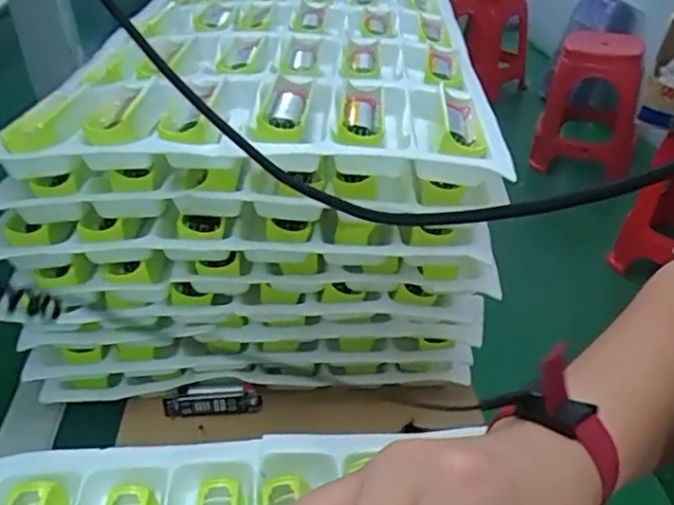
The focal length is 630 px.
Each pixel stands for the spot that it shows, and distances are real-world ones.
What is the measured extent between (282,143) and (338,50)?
204 millimetres

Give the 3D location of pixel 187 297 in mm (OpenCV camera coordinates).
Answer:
(-97, 29, 416)

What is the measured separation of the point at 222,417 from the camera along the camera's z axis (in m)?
0.46

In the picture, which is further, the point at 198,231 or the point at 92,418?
the point at 92,418

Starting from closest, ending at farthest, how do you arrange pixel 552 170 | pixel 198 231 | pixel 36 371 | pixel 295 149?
pixel 295 149, pixel 198 231, pixel 36 371, pixel 552 170

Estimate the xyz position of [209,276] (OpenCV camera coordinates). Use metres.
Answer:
(-0.079, 0.015, 0.396)

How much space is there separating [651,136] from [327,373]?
232.6 centimetres

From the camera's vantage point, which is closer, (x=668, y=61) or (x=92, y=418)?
(x=92, y=418)

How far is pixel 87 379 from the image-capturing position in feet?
1.49

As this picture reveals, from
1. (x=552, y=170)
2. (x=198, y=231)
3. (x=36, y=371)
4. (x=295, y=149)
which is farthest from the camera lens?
(x=552, y=170)

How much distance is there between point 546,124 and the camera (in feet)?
8.33

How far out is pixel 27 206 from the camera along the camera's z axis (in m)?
0.38

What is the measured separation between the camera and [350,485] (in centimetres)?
21.9

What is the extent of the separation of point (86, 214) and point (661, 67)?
5.888 ft

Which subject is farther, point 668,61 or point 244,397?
point 668,61

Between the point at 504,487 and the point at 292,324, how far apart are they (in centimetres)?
24.2

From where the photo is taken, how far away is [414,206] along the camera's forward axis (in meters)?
0.38

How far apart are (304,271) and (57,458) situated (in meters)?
0.18

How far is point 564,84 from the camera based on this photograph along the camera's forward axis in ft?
8.30

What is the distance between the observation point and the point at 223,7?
62.7 cm

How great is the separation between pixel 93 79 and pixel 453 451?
392mm

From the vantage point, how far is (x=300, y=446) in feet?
1.25

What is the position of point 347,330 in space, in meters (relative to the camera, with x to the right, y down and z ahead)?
(0.007, 0.053, 0.430)
